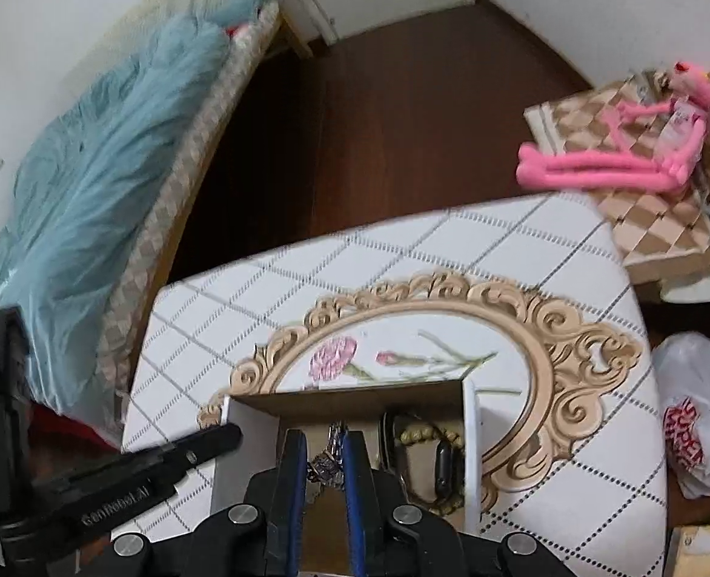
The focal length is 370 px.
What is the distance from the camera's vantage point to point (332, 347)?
335 millimetres

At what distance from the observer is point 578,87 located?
99.9 cm

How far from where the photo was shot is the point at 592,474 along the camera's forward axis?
0.197 meters

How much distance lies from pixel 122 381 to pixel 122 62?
177.9 centimetres

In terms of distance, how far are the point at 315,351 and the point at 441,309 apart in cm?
12.0

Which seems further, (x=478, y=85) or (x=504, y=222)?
(x=478, y=85)

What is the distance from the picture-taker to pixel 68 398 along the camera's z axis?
0.417m

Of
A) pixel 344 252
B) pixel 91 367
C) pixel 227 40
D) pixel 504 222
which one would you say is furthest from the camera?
pixel 227 40

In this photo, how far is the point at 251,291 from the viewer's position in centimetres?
41.4

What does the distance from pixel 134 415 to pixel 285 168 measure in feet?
3.703

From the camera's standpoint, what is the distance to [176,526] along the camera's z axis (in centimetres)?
29.6

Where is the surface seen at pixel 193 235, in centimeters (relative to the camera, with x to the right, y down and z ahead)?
(-62.9, -22.7, 137.5)

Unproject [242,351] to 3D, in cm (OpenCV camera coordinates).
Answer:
(-11.8, 6.5, 37.5)

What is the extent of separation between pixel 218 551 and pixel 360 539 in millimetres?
31

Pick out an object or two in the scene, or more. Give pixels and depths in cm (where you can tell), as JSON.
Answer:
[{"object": "teal blanket", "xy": [84, 178], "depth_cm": 64.5}, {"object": "thin silver necklace", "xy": [323, 468]}, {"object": "plastic bag", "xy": [708, 426]}, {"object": "wooden bead bracelet", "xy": [423, 435]}, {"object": "pink plush toy", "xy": [629, 154]}, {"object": "black band", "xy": [444, 462]}]

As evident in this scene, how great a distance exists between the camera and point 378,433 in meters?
0.273

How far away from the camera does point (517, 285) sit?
0.963ft

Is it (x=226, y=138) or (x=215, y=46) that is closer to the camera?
(x=215, y=46)
